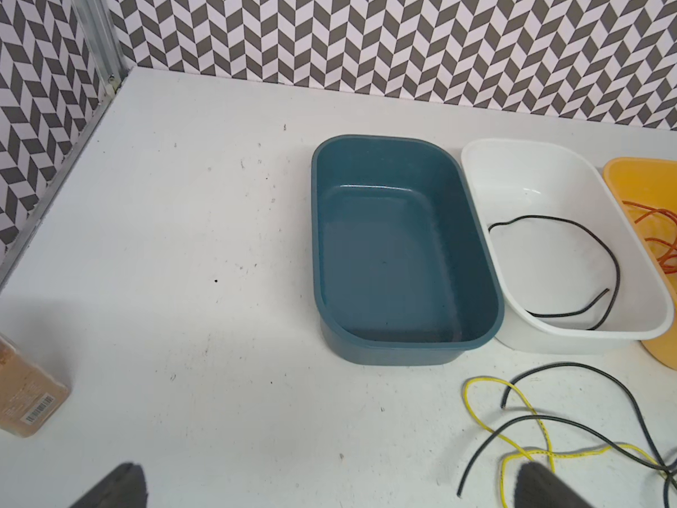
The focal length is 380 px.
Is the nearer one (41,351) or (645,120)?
(41,351)

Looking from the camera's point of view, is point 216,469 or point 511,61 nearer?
point 216,469

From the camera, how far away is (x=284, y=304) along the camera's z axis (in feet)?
1.24

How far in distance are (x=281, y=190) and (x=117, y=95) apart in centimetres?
30.5

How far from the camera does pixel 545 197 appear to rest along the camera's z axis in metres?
0.51

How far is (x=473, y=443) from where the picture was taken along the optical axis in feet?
1.06

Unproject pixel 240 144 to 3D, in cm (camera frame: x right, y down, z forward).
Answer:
(-13.3, -13.9, 51.5)

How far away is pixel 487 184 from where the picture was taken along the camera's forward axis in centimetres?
51.6

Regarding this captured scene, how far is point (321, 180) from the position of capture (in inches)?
18.17

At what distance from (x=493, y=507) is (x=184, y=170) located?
1.499ft

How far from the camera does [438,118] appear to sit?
62.1cm

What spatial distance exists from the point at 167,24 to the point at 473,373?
0.60 m

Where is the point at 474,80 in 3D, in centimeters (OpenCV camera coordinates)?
(21.6, -25.9, 62.4)

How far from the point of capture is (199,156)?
0.49 meters

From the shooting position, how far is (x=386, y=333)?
371 millimetres

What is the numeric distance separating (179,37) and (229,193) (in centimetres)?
28.6

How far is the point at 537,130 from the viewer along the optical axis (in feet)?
2.10

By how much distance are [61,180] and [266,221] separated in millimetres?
292

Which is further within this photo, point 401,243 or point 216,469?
point 401,243

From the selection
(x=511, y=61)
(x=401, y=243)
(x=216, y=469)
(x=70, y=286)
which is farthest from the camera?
(x=511, y=61)

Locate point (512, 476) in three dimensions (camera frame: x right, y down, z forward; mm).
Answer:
(141, 170, 313)

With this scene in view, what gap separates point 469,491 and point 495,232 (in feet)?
0.90

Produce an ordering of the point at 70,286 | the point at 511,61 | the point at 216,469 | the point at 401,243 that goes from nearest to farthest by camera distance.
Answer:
1. the point at 216,469
2. the point at 70,286
3. the point at 401,243
4. the point at 511,61
